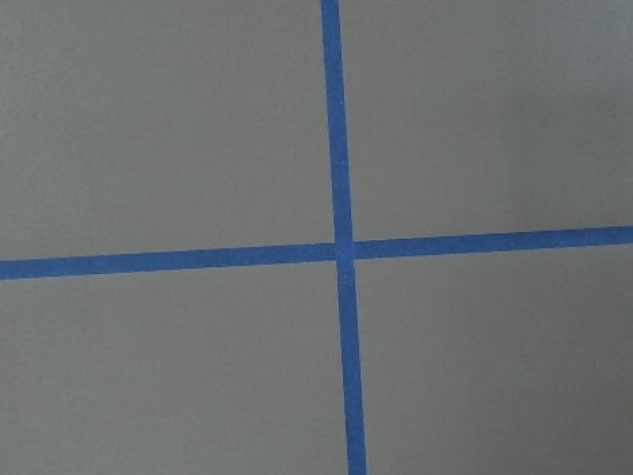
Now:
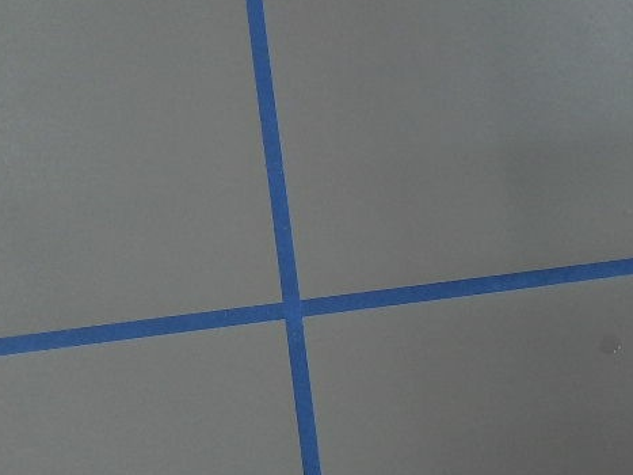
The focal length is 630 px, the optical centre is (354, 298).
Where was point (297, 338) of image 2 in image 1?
[348, 281]
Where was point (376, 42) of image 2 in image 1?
out of view
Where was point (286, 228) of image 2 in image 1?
[343, 164]
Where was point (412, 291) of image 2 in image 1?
[472, 240]
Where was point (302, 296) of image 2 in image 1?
[356, 238]
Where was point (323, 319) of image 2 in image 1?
[376, 263]
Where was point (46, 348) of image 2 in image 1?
[83, 273]
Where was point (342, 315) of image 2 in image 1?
[396, 261]
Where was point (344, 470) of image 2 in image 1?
[388, 422]
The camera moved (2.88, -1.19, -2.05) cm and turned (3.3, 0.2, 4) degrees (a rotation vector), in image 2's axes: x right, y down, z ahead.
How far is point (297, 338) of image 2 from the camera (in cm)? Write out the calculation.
Match in image 1: (348, 281)
Lens distortion: small
With the camera's turn undone = (348, 281) rotated by (-3.3, -0.2, -4) degrees = (346, 318)
Parallax in x = 346 - 297 = 49 px
Pixels from centre = 346 - 354 = -8 px
Depth = (focal length * move right - pixels from centre * move ahead) / parallax = (630 * 2.88 - (-8) * (-2.05)) / 49 = (1814.4 - 16.4) / 49 = 1798 / 49 = 36.7 cm
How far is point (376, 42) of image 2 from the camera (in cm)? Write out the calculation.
Match in image 1: out of view, so can't triangulate
Depth by eye ≈ 38.4 cm
